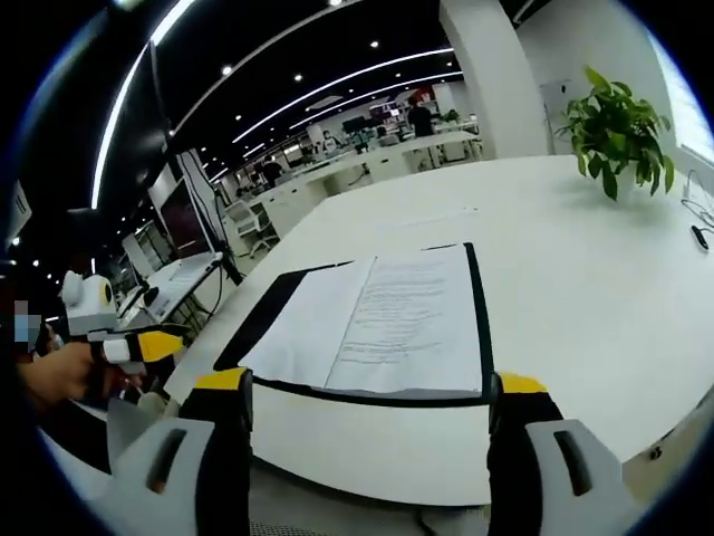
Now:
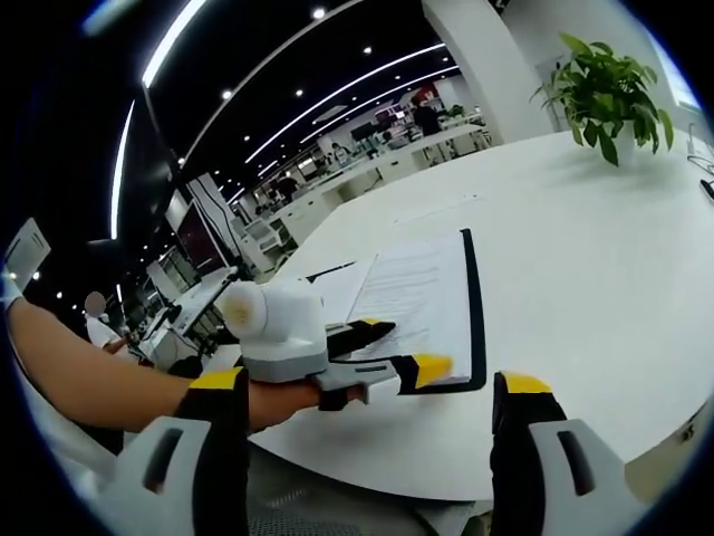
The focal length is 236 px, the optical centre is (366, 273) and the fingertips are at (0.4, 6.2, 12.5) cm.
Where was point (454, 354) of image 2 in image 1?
[464, 369]
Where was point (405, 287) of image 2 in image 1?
[410, 296]
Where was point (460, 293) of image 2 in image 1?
[467, 308]
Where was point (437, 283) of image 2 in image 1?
[443, 295]
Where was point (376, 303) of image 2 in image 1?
[379, 310]
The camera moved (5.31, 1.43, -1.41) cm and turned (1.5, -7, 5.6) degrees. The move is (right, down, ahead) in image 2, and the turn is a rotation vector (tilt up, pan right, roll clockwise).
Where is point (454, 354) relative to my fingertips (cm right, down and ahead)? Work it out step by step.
Match in image 1: (464, 369)
Lens distortion: too large to triangulate
Estimated depth ≈ 22.0 cm
Right of the camera ≈ 9.1 cm
Down from the camera ≈ 8.3 cm
From the fingertips = (right, down, depth) - fingertips = (9.1, 8.3, 22.0) - (0.4, 6.2, 12.5) = (8.7, 2.1, 9.5) cm
Would closing now pinch that exact spot? no
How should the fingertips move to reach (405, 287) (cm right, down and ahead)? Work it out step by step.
Match in image 1: (410, 296)
Lens distortion: small
Without the rotation = (410, 296) rotated by (-1.5, 7, -5.6) degrees = (443, 297)
Disparity in x = 443 - 405 = 38 px
Pixels from centre = 443 - 366 = 77 px
Depth = (focal length × move right - pixels from centre × move ahead) / disparity = (236 × 5.31 - 77 × (-1.41)) / 38 = (1253.16 - (-108.57)) / 38 = 1361.73 / 38 = 35.8 cm
Right of the camera = (x - centre x) × depth / focal length = (405 - 366) × 35.8 / 236 = 5.9 cm
Down from the camera = (y - centre y) × depth / focal length = (287 - 273) × 35.8 / 236 = 2.1 cm
From the fingertips = (right, down, depth) - fingertips = (5.9, 2.1, 35.8) - (0.4, 6.2, 12.5) = (5.5, -4.1, 23.3) cm
Would closing now pinch that exact spot? no
